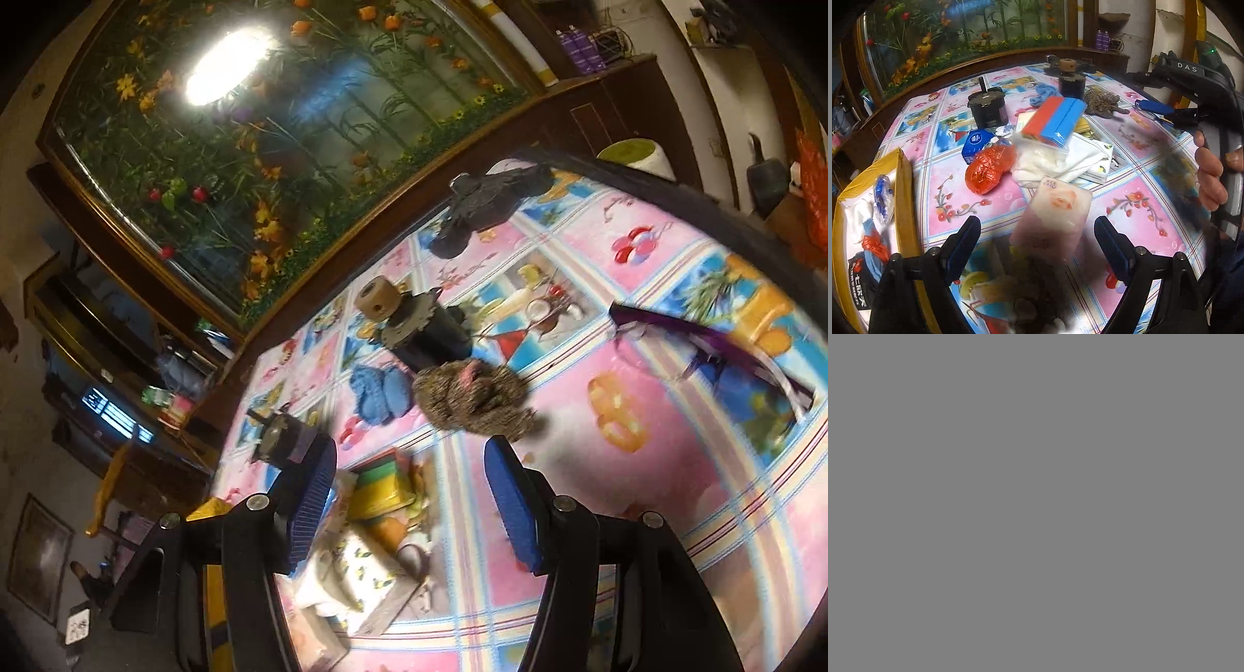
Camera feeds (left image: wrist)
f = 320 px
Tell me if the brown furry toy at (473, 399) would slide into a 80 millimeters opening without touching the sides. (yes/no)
Yes.
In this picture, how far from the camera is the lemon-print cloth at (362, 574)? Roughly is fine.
0.16 meters.
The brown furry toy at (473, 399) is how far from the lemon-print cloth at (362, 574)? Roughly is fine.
0.13 meters.
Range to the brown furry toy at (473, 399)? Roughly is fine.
0.17 meters.
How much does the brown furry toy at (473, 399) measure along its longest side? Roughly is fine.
0.07 meters.
